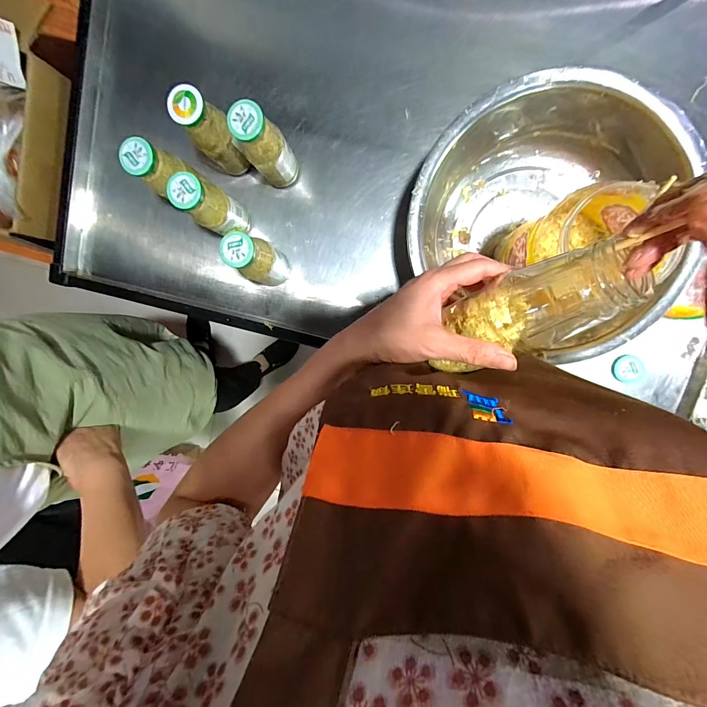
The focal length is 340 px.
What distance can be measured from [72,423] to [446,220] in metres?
0.677

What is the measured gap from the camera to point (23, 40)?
0.549 m

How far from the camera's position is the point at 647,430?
17.6cm

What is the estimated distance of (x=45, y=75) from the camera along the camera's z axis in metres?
0.569

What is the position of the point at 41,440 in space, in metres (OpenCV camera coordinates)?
(-0.422, 0.118, 0.458)

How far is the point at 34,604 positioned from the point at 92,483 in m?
0.158

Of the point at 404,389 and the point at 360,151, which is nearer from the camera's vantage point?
the point at 404,389

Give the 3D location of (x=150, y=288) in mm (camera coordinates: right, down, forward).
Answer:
(-396, -127, 660)

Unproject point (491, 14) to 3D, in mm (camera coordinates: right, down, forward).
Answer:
(223, -549, 548)

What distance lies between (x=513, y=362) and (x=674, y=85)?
632 millimetres

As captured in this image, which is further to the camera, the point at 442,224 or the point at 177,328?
the point at 177,328

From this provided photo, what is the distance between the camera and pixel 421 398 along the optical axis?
18.9 cm

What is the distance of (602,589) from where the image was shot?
0.113 meters

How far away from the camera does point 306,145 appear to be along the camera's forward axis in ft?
1.963

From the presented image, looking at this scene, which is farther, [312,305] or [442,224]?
[312,305]

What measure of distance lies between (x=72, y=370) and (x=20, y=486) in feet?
0.552

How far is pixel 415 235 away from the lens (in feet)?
1.630

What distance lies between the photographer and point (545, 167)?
1.866ft

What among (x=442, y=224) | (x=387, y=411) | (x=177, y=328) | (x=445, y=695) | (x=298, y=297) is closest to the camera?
(x=445, y=695)

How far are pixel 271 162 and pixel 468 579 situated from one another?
1.851 ft

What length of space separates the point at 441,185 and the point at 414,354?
1.272 feet

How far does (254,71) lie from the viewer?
605 mm

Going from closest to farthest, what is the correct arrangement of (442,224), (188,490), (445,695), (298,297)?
(445,695) < (188,490) < (442,224) < (298,297)
